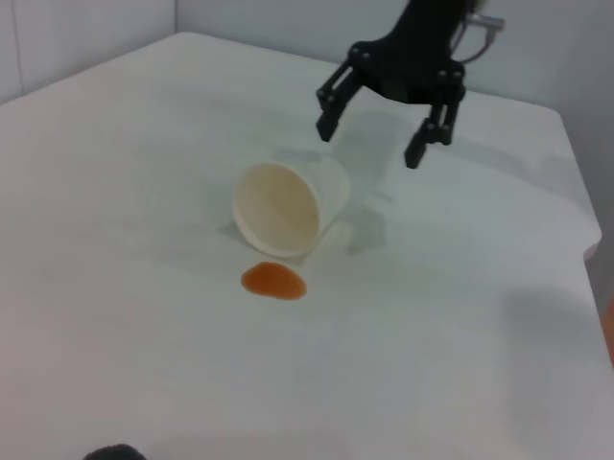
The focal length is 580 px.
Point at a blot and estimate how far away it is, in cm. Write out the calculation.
Location: (273, 281)
Endpoints: (242, 274), (306, 286)
Size in the image = √((306 − 242)² + (286 − 274)²) = 65 px
Actual size ≈ 4.5 cm
Distance = focal length × actual size / size in the image = 580 × 4.5 / 65 = 40.2 cm
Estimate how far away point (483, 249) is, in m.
0.482
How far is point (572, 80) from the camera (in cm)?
81.3
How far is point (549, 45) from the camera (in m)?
0.802
